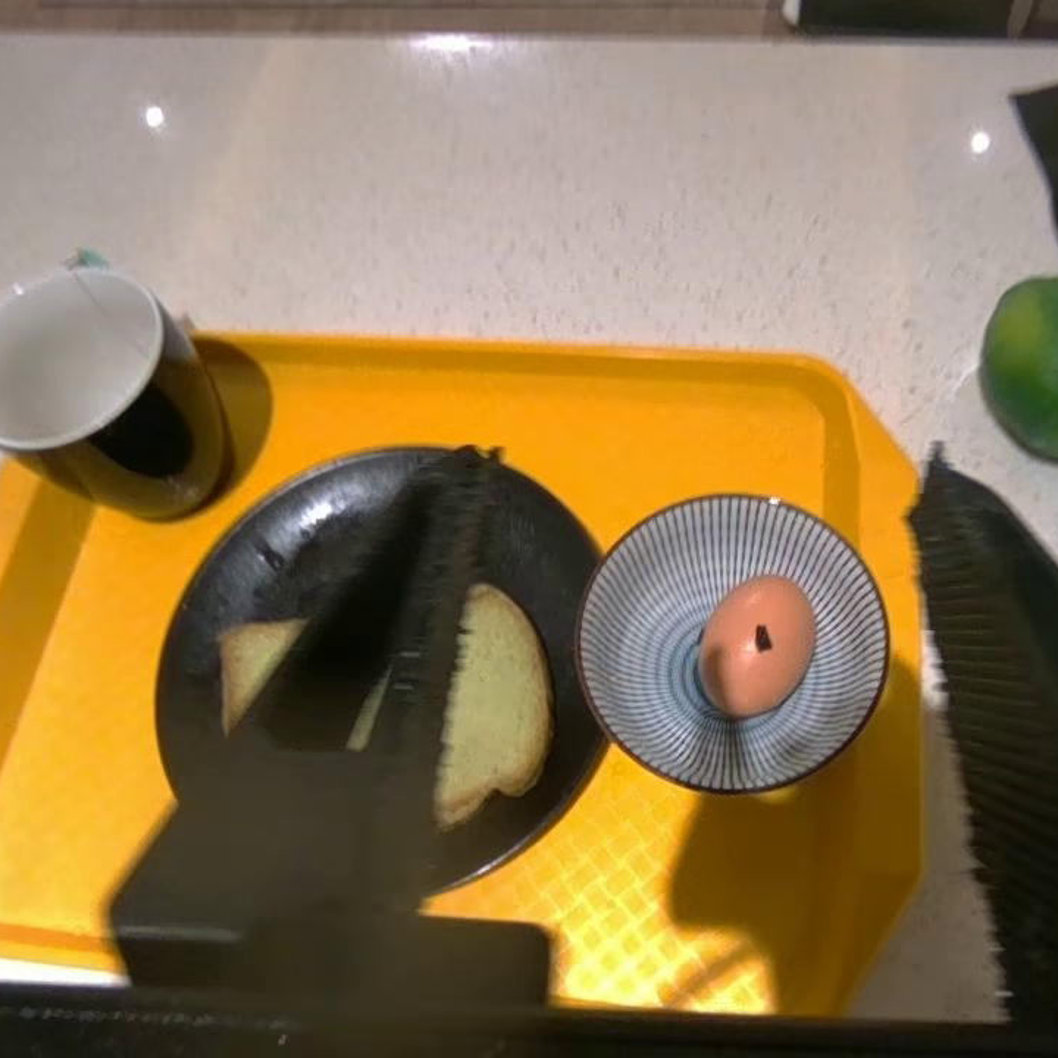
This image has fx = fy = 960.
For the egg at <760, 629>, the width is 41 millimetres.
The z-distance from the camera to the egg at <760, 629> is 354 millimetres.
